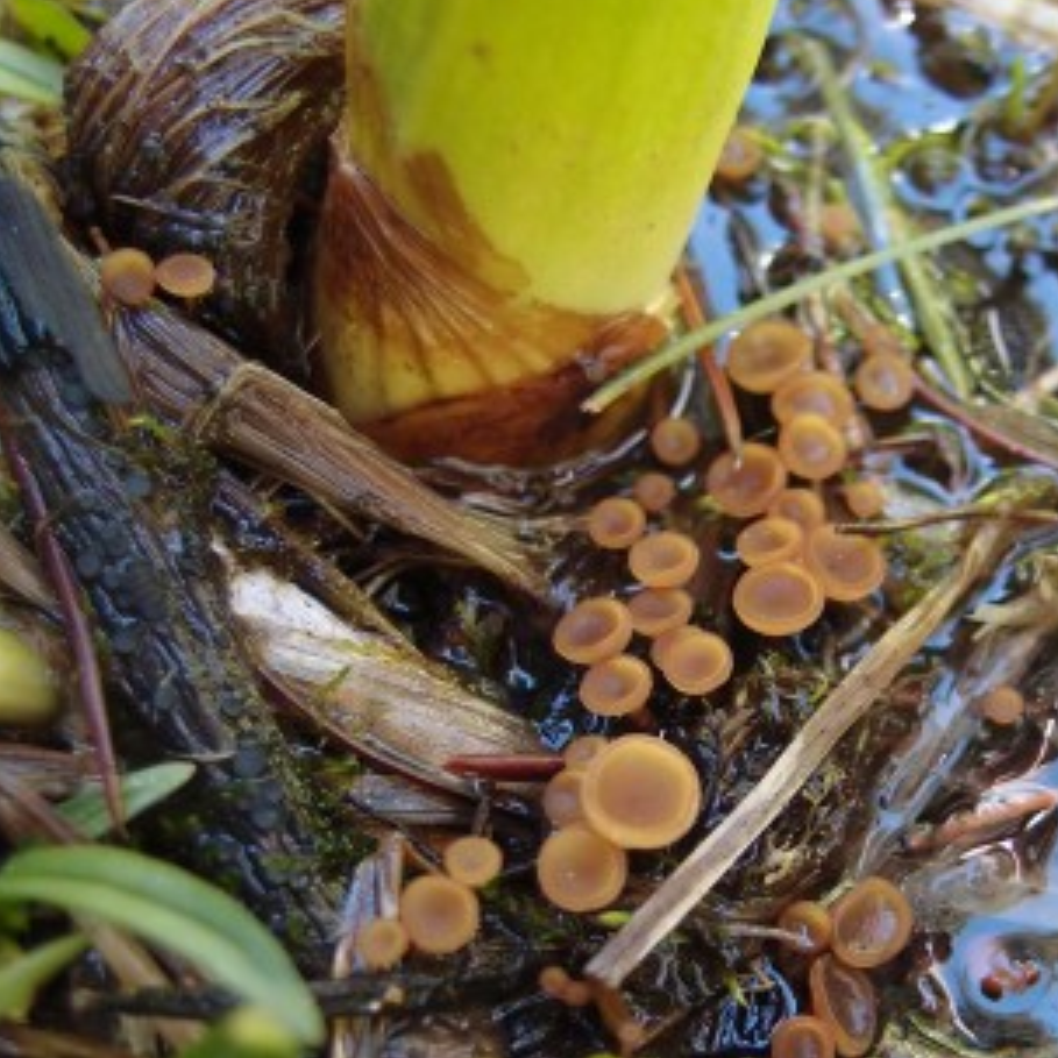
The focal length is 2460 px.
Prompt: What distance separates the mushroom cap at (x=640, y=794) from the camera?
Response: around 16.0 centimetres

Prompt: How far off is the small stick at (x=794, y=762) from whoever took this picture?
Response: around 16.9 centimetres

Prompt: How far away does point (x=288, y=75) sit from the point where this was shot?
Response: around 17.8 centimetres

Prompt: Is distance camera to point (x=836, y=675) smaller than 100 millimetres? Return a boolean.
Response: false

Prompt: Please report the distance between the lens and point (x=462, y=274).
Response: around 16.4 centimetres

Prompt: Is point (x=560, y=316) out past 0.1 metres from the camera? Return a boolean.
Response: true

